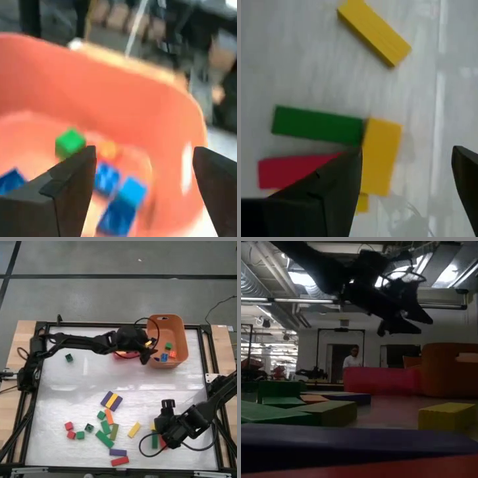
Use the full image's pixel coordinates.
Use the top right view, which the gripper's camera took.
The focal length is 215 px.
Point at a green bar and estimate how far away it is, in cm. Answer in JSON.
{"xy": [317, 125], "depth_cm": 18.1}
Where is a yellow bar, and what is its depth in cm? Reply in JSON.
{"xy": [379, 154], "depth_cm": 17.3}
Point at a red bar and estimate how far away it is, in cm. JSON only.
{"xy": [295, 172], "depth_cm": 17.8}
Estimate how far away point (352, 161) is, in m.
0.083
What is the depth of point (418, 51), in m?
0.209
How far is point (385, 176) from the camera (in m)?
0.174
